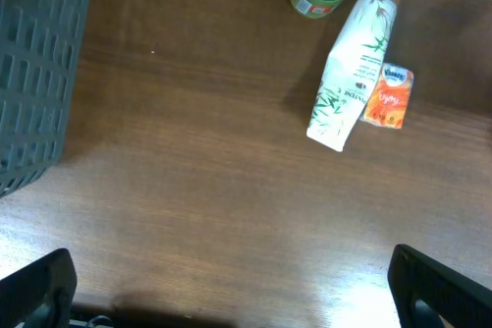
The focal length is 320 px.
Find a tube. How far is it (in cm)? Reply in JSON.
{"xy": [358, 49], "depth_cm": 38.5}
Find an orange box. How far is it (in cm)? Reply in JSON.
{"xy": [385, 110], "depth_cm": 40.0}
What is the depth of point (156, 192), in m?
0.419
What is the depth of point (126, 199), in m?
0.417
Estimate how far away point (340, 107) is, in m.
0.383
